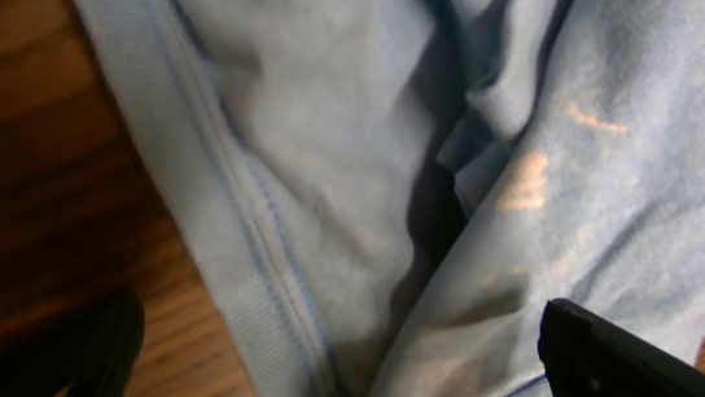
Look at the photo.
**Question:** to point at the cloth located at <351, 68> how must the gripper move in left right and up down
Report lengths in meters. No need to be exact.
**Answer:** right by 0.00 metres, up by 0.05 metres

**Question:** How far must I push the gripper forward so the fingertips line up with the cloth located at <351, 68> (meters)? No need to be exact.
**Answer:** 0.04 metres

